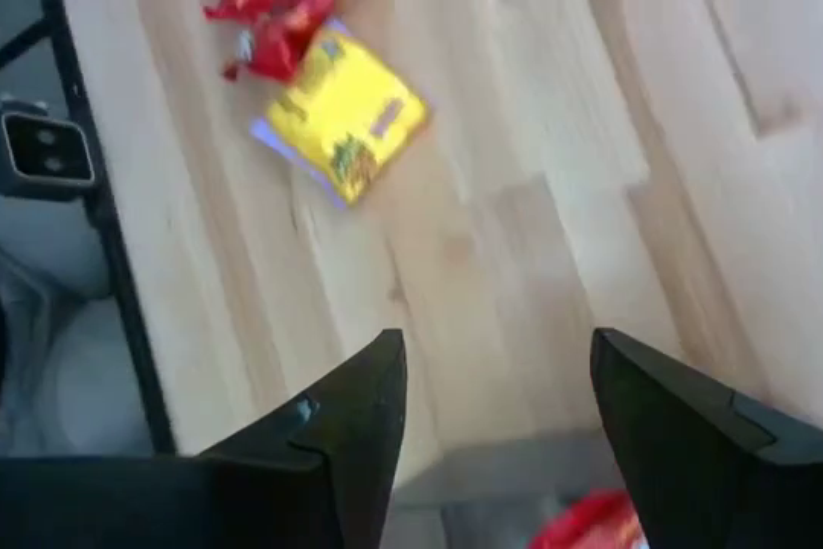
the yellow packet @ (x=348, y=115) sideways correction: left by 6.9 cm
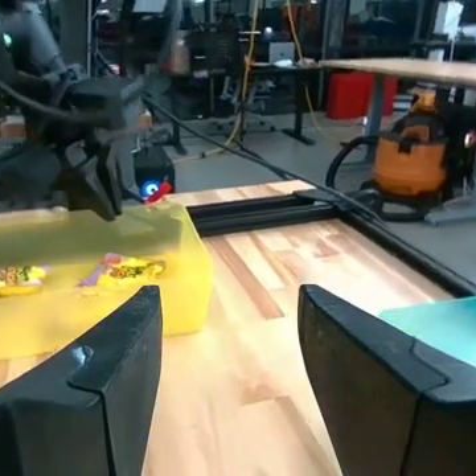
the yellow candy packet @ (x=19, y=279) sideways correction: left by 20.8 cm
